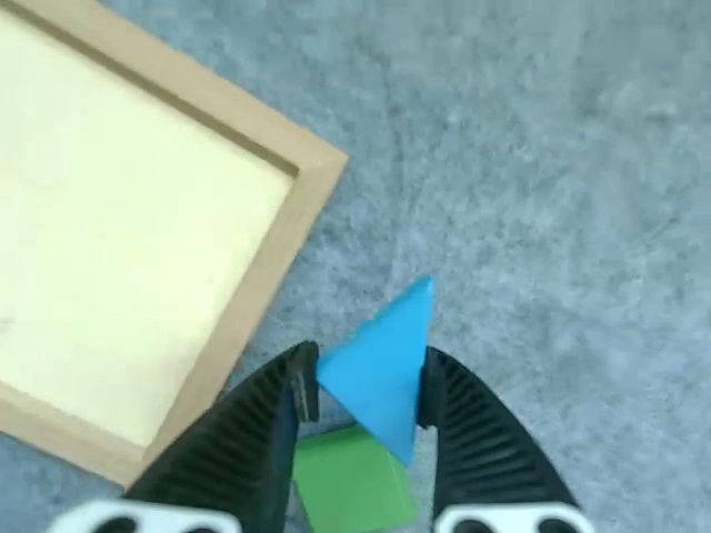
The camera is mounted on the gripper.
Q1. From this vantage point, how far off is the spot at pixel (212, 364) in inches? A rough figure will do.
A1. 6 inches

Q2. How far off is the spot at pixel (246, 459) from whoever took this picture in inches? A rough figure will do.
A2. 3 inches

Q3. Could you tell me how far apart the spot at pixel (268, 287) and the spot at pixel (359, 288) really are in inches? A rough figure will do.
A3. 1 inch

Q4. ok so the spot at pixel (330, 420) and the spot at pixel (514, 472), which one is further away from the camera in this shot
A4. the spot at pixel (330, 420)

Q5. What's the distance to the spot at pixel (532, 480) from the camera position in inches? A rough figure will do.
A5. 3 inches

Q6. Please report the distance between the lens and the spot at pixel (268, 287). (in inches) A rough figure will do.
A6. 6 inches

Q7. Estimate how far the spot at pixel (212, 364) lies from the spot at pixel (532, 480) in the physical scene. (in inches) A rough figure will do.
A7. 4 inches

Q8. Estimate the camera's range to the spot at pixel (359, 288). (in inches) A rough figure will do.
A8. 6 inches

